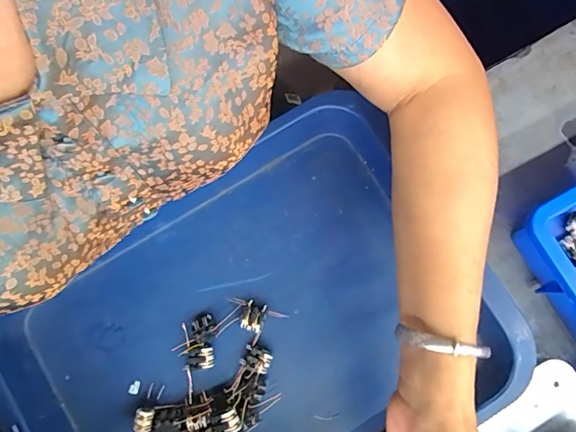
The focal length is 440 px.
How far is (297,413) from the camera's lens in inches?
14.95

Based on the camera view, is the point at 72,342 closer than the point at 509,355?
No

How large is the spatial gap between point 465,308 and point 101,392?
0.308 meters

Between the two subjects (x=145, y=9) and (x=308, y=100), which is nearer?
(x=145, y=9)

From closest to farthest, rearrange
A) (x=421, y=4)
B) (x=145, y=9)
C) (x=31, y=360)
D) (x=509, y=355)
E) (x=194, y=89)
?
(x=145, y=9) → (x=194, y=89) → (x=421, y=4) → (x=509, y=355) → (x=31, y=360)

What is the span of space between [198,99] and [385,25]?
4.34 inches

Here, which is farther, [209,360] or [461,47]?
[209,360]

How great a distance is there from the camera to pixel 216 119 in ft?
0.806

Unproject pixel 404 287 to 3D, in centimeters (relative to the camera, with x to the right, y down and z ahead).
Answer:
(7.7, 4.7, 29.1)

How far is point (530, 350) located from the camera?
0.338 m

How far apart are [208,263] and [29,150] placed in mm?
211

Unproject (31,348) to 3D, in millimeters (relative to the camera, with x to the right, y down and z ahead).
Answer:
(-220, 114, 391)

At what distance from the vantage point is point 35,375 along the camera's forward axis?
37.9cm

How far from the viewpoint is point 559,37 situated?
0.465 m

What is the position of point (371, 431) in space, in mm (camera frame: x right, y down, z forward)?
(71, 184, 378)

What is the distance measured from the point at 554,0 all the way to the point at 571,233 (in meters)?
0.507

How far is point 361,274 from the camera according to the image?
390 mm

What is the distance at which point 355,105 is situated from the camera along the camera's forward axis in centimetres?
37.6

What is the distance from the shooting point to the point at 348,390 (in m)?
0.382

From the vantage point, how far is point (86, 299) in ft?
1.307

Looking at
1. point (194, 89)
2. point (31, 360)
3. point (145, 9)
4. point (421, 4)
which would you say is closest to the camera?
point (145, 9)

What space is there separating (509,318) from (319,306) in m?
0.154

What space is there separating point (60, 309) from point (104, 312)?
42 mm
